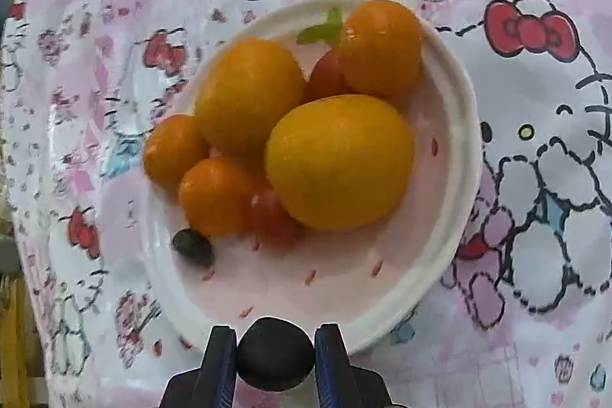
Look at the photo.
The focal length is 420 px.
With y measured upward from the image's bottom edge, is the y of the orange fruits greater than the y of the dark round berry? yes
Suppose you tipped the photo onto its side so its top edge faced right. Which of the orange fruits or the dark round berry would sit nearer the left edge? the dark round berry
